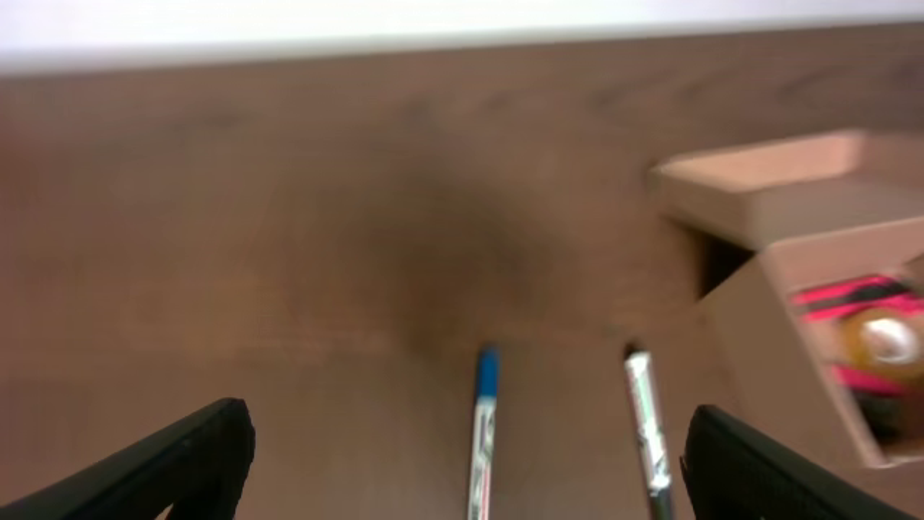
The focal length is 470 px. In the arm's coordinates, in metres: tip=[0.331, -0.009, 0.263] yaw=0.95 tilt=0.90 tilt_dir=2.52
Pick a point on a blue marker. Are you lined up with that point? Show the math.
Blue marker: pixel (485, 402)
Spot straight below the gripper: (462, 468)
Offset right in the picture ≈ 0.017 m
Offset up in the picture ≈ 0.045 m
Picture right, in the arm's axes = (cos(yaw), sin(yaw)) = (cos(0.95), sin(0.95)) = (0.582, 0.813)
Picture up, in the arm's axes = (-sin(yaw), cos(yaw)) = (-0.813, 0.582)
Move = offset right · picture right + offset up · picture up = 0.017 · (0.582, 0.813) + 0.045 · (-0.813, 0.582) = (-0.027, 0.040) m
Target = tip + move = (0.331, -0.009) + (-0.027, 0.040) = (0.304, 0.031) m
Distance to move = √((-0.027)² + 0.040²) = 0.048 m
Lined up (within 0.02 m)? 0.048 ≥ 0.02, so no
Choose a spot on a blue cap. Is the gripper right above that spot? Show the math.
Blue cap: pixel (488, 366)
Spot straight below the gripper: (462, 468)
Offset right in the picture ≈ 0.019 m
Offset up in the picture ≈ 0.074 m
Picture right, in the arm's axes = (cos(yaw), sin(yaw)) = (cos(0.95), sin(0.95)) = (0.582, 0.813)
Picture up, in the arm's axes = (-sin(yaw), cos(yaw)) = (-0.813, 0.582)
Move = offset right · picture right + offset up · picture up = 0.019 · (0.582, 0.813) + 0.074 · (-0.813, 0.582) = (-0.049, 0.059) m
Target = tip + move = (0.331, -0.009) + (-0.049, 0.059) = (0.282, 0.050) m
Distance to move = √((-0.049)² + 0.059²) = 0.077 m
Lined up (within 0.02 m)? 0.077 ≥ 0.02, so no
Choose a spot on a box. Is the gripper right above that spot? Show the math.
Box: pixel (803, 200)
Spot straight below the gripper: (462, 468)
Offset right in the picture ≈ 0.281 m
Offset up in the picture ≈ 0.205 m
Picture right, in the arm's axes = (cos(yaw), sin(yaw)) = (cos(0.95), sin(0.95)) = (0.582, 0.813)
Picture up, in the arm's axes = (-sin(yaw), cos(yaw)) = (-0.813, 0.582)
Move = offset right · picture right + offset up · picture up = 0.281 · (0.582, 0.813) + 0.205 · (-0.813, 0.582) = (-0.003, 0.348) m
Target = tip + move = (0.331, -0.009) + (-0.003, 0.348) = (0.328, 0.339) m
Distance to move = √((-0.003)² + 0.348²) = 0.348 m
Lined up (within 0.02 m)? 0.348 ≥ 0.02, so no
